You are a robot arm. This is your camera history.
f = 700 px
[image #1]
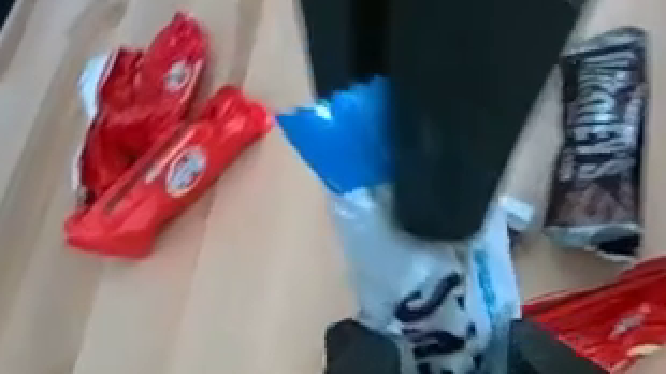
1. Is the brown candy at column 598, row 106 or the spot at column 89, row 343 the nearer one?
brown candy at column 598, row 106
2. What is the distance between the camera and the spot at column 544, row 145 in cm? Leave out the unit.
23.3
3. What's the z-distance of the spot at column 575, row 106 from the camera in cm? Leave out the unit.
22.4
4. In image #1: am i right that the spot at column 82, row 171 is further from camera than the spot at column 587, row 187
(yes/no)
Yes
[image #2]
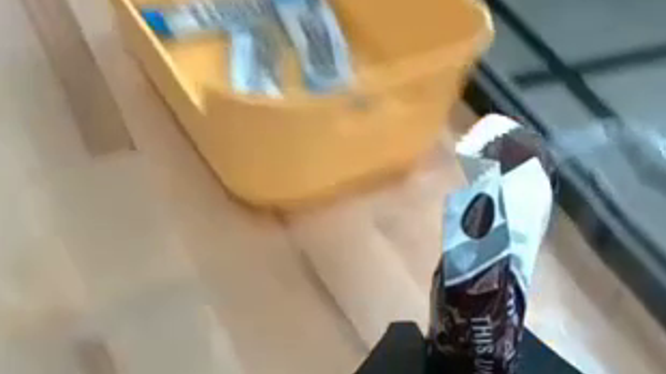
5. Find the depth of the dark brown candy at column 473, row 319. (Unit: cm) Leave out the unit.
8.4
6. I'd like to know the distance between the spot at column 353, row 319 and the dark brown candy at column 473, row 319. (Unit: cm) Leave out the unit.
22.1
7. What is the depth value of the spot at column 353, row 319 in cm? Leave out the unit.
30.1
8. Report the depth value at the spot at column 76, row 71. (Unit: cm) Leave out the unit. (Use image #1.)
38.0
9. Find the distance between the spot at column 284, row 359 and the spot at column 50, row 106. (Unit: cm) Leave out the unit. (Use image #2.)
18.9
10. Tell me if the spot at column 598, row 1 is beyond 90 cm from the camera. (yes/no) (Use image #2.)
Yes
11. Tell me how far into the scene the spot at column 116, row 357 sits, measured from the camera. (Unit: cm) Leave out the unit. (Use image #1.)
26.3
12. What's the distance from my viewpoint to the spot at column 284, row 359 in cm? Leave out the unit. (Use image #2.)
28.4
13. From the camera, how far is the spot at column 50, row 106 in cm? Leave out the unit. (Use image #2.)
37.6
